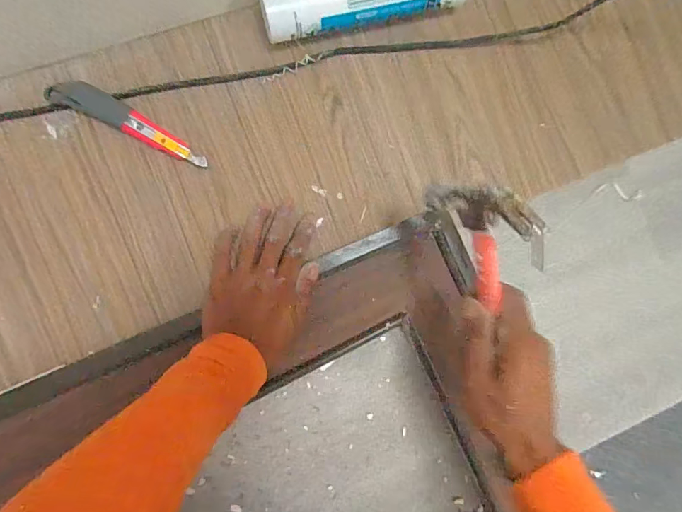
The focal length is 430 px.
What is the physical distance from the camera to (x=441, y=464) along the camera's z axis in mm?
487

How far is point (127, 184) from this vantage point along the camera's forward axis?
44.3cm

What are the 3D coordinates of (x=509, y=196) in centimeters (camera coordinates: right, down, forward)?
(12.2, -4.3, 30.7)

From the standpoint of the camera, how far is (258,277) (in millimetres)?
421

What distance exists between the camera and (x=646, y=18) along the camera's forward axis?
0.535m

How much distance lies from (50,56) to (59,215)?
0.156 metres

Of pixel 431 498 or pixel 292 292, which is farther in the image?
pixel 431 498

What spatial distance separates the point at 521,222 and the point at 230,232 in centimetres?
27.7

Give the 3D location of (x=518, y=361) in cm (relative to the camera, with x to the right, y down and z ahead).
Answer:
(13.8, 8.2, 33.2)

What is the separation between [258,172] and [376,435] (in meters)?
0.316

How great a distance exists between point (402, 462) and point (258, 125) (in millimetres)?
402

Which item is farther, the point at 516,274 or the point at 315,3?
the point at 516,274

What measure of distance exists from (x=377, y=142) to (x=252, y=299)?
21.9 centimetres

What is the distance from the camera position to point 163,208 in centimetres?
44.9

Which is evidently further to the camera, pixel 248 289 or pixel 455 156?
pixel 455 156

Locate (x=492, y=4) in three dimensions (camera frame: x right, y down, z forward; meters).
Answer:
(0.177, -0.293, 0.495)

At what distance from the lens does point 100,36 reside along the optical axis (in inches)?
17.09

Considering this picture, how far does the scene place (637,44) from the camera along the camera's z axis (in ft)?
1.746

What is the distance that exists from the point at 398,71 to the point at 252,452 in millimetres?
448

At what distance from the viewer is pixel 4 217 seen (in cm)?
42.7

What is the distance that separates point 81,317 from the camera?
1.441 feet
